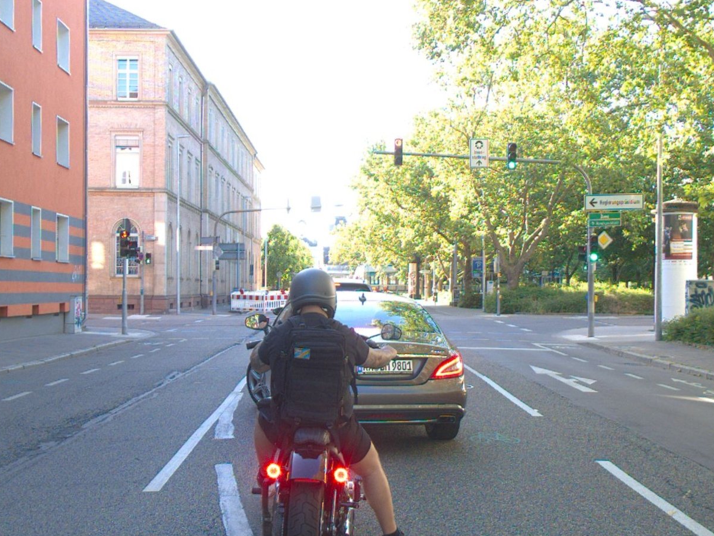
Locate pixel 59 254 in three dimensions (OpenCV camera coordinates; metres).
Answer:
(-9.14, -0.38, 29.43)

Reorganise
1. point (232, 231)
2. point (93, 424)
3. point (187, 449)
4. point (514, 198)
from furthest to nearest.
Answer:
point (232, 231)
point (514, 198)
point (93, 424)
point (187, 449)

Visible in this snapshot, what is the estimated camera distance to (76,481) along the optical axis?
7.71 m

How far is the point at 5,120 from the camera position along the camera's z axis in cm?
2451

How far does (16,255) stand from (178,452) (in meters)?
17.3

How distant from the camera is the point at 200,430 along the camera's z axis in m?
10.2

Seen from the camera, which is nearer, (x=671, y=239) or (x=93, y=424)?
(x=93, y=424)

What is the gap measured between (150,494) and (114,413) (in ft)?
16.3

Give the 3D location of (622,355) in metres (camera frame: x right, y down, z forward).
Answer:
(6.49, 2.04, 23.36)

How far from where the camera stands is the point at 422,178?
231 feet

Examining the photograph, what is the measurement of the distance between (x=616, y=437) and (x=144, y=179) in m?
41.1

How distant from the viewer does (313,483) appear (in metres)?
4.43

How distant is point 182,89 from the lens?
5383cm

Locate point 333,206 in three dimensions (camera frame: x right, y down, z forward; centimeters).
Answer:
(-129, -316, 5203)

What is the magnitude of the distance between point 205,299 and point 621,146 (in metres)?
26.7

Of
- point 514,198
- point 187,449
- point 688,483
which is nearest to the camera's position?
point 688,483

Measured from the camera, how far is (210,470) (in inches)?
316

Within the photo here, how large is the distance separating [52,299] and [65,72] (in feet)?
21.7

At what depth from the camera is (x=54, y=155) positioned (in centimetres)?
2792

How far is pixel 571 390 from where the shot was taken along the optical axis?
14401 millimetres

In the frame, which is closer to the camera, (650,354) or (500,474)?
(500,474)

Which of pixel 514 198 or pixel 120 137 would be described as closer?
pixel 120 137

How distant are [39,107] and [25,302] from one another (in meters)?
5.27
